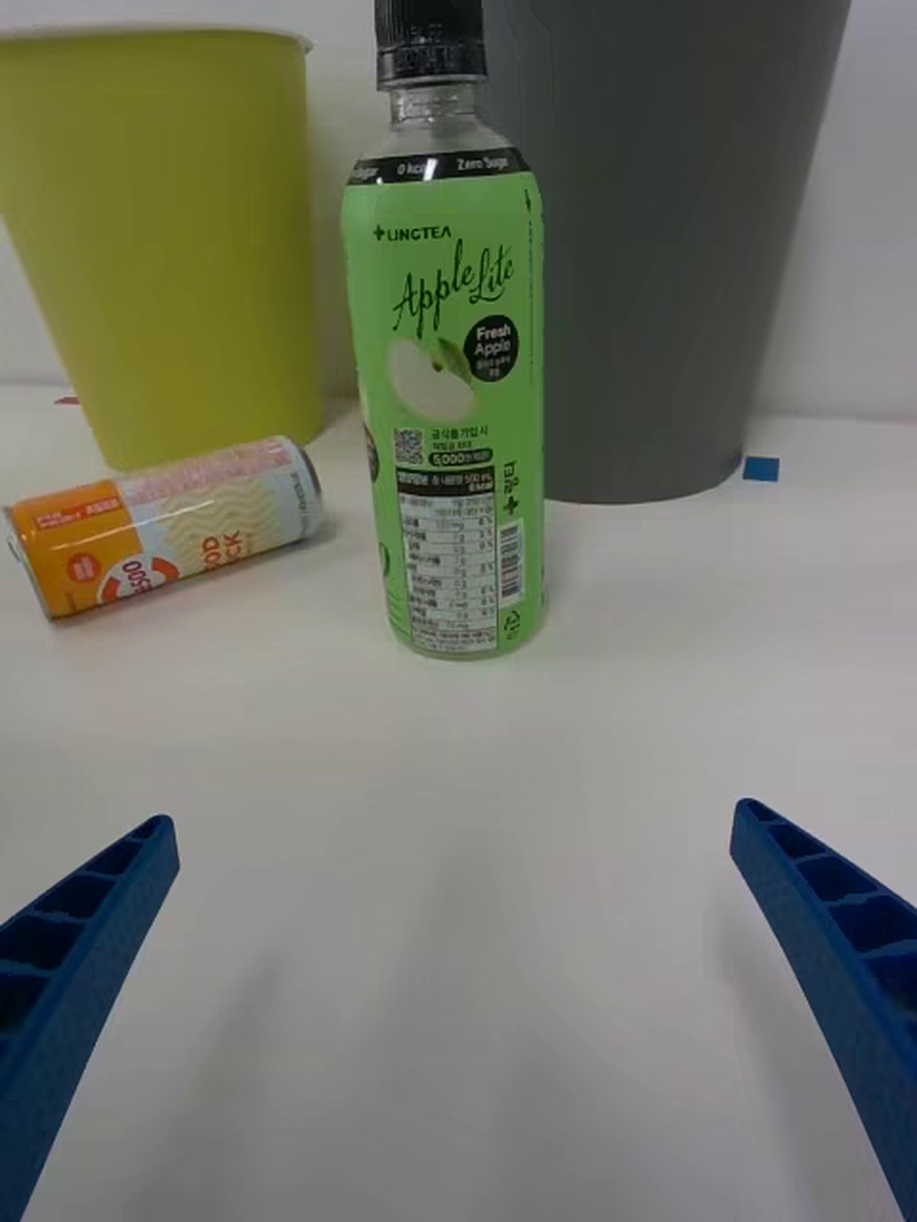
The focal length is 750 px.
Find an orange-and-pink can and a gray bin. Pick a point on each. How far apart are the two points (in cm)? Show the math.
Orange-and-pink can: at (165, 527), depth ≈ 32.7 cm
Gray bin: at (660, 228), depth ≈ 32.0 cm
Difference across the image ≈ 25.1 cm
Depth difference = 32.7 - 32.0 = 0.7 cm
Straight-line distance = sqrt(difference across the image^2 + depth difference^2) = sqrt(25.1^2 + 0.7^2) = 25.1 cm
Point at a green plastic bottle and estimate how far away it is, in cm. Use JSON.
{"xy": [444, 361], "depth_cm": 22.6}
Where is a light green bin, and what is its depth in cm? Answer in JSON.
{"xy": [151, 228], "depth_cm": 39.8}
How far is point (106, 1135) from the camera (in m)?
0.154
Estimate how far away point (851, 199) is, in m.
0.439
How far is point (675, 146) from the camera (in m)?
0.302
